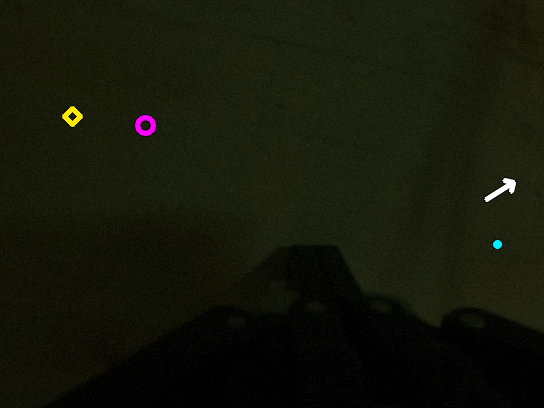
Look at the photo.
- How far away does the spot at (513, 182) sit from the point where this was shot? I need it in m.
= 0.178
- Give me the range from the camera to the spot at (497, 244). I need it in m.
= 0.185
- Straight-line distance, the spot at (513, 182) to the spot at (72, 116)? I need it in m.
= 0.131
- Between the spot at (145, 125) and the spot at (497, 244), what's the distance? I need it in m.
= 0.115
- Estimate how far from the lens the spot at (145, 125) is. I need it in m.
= 0.156
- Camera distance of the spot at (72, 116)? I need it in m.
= 0.152
